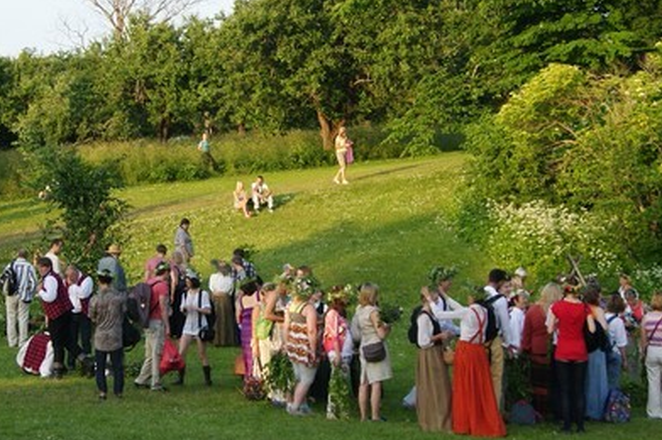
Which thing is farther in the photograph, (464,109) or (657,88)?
(464,109)

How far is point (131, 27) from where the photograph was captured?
68.4 m

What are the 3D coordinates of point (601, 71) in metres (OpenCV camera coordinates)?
(8.05, -4.41, 35.28)

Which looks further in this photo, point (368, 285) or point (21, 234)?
point (21, 234)

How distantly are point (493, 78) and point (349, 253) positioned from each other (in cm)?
994

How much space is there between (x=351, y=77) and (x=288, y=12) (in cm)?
458

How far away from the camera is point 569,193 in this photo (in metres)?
30.5

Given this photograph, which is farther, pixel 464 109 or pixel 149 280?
pixel 464 109

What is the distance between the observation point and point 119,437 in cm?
1436

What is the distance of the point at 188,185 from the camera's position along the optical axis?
4830cm

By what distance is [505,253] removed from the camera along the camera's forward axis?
28273mm

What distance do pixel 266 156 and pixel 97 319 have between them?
120 ft

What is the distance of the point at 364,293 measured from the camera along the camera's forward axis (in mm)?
15692

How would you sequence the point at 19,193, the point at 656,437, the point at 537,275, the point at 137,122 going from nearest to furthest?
the point at 656,437 → the point at 537,275 → the point at 19,193 → the point at 137,122

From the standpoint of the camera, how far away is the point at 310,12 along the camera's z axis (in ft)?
186

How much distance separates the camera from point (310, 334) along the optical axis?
15.9 m

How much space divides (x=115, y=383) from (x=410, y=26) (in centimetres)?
3127

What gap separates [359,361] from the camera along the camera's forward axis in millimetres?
16390

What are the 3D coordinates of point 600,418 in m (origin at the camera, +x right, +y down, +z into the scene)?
(3.60, 2.66, 15.99)

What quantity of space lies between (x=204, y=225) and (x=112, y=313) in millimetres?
19004

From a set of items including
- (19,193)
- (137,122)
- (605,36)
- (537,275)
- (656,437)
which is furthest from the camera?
(137,122)

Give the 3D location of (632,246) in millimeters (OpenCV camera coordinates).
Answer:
(7053, 611, 27890)

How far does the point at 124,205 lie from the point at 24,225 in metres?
16.1
